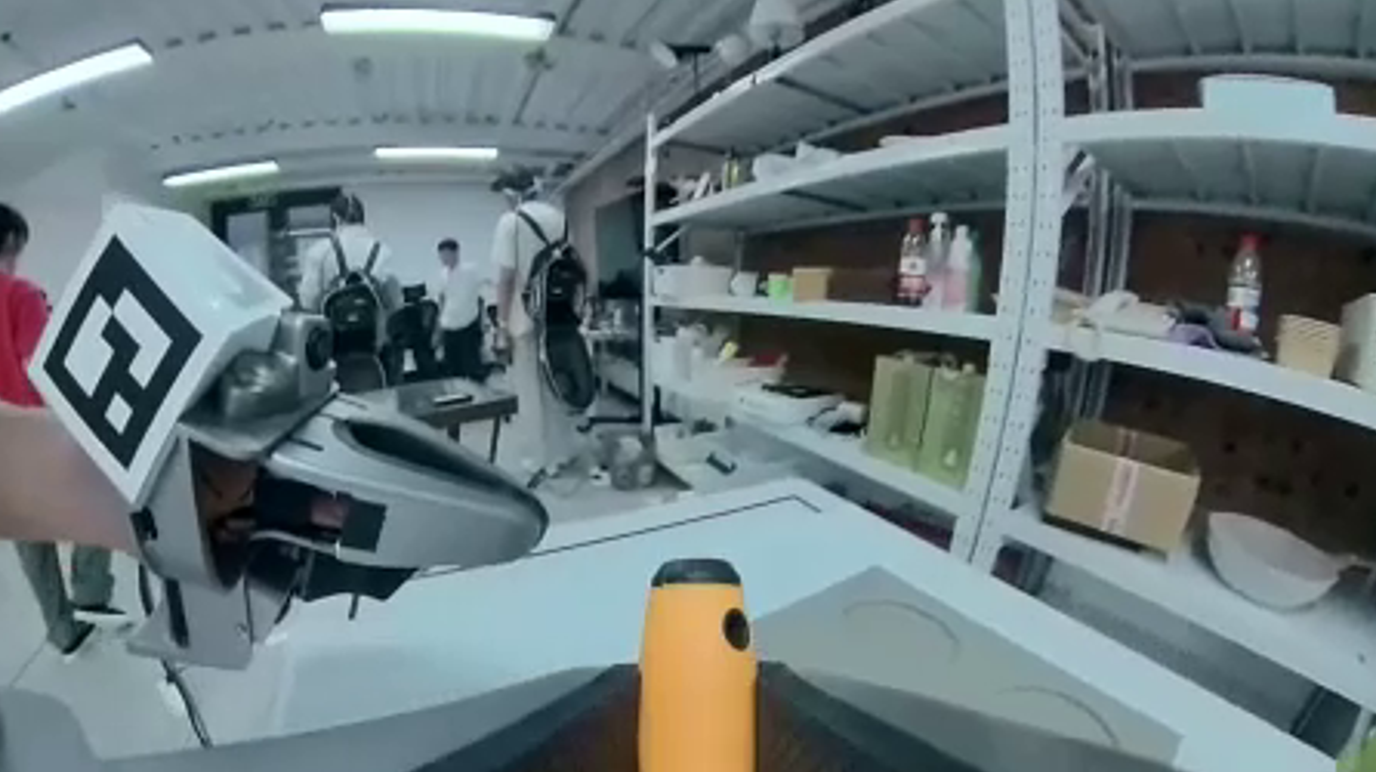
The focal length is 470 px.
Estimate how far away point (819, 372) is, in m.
2.23
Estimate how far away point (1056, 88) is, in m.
0.67
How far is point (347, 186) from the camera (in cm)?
437.2
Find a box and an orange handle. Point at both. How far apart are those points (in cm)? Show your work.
Box: at (902, 378), depth ~ 116.6 cm
Orange handle: at (698, 665), depth ~ 9.3 cm
Offset across the image ~ 57.9 cm
Depth offset = 116.6 - 9.3 = 107.3 cm
Total distance = sqrt(offset across the image**2 + depth offset**2) = sqrt(57.9**2 + 107.3**2) = 121.9 cm
